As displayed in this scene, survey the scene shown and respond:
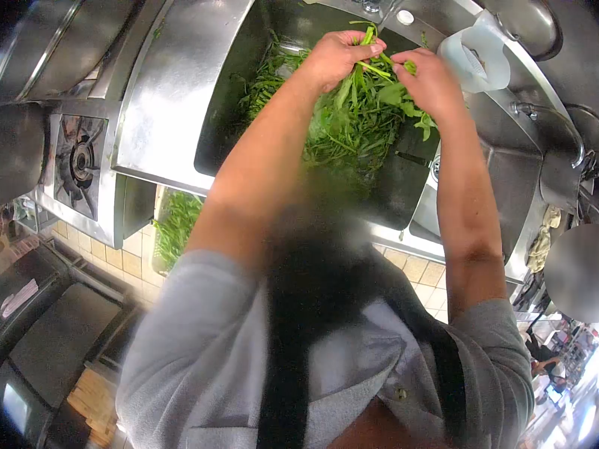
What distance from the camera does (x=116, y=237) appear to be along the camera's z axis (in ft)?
1.70

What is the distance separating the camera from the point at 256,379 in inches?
5.14

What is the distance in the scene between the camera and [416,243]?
510mm

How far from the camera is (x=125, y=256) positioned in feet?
4.44

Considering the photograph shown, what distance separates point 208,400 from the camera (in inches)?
4.35

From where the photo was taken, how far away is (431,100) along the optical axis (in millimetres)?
239

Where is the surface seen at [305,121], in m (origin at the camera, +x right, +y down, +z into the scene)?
(0.007, -0.129, 0.271)

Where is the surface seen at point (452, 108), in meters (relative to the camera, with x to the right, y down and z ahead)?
(0.200, -0.155, 0.225)

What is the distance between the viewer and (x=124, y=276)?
1.44 meters

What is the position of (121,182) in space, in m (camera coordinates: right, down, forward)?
(-0.485, -0.113, 0.482)

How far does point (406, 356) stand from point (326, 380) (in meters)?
0.08

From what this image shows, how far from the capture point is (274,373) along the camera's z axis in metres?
0.14

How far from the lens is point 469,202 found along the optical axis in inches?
9.55
